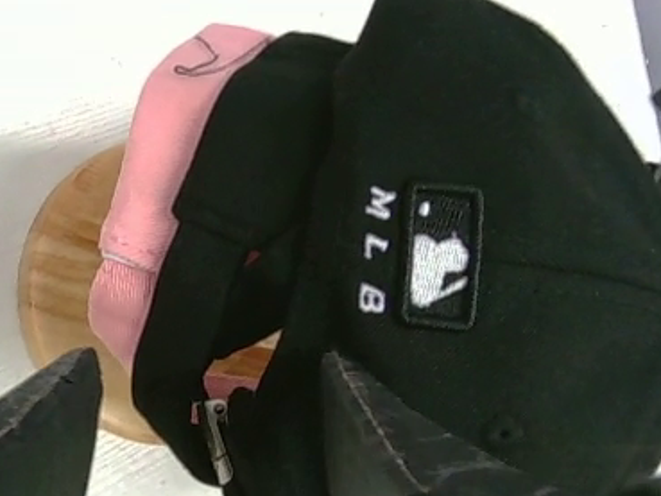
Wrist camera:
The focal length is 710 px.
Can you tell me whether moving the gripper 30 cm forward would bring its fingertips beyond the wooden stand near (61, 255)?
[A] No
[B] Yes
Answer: B
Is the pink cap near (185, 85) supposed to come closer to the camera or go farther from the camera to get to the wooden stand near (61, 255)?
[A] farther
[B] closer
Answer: A
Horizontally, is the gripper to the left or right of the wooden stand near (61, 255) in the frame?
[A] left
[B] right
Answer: B
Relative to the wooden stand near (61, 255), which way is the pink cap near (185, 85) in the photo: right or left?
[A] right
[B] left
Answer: A
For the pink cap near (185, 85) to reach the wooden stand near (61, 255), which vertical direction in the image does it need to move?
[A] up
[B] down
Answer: B
